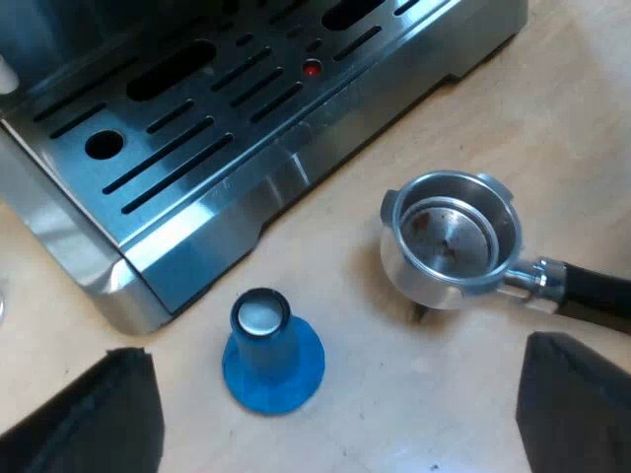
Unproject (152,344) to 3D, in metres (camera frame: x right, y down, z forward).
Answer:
(-0.088, 0.048, 0.310)

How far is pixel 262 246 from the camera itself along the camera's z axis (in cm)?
33.8

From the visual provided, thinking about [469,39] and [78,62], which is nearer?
[78,62]

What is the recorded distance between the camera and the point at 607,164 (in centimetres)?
36.1

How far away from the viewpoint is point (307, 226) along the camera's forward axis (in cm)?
34.3

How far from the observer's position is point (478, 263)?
0.922ft

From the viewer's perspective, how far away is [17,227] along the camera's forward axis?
0.347 metres

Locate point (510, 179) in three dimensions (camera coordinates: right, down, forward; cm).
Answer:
(11.1, -4.3, 35.7)

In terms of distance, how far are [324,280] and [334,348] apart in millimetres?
39

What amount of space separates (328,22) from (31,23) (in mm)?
157

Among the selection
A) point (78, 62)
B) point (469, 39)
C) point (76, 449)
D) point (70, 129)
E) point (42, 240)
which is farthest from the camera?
point (469, 39)

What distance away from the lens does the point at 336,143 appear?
32.4 centimetres

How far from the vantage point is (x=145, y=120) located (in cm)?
31.0

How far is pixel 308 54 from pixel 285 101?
33mm

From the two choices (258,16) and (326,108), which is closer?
(326,108)

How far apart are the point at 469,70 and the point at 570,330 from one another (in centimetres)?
18.7

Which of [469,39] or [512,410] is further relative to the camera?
[469,39]

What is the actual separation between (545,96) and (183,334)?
0.270 meters

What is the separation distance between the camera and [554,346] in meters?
0.107

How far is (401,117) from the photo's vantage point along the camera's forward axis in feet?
1.250

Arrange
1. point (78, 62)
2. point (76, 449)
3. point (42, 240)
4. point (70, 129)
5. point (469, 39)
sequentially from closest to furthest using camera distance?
1. point (76, 449)
2. point (42, 240)
3. point (70, 129)
4. point (78, 62)
5. point (469, 39)

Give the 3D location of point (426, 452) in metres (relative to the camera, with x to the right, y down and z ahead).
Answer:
(0.048, 0.094, 0.281)

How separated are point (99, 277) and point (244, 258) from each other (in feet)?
0.279
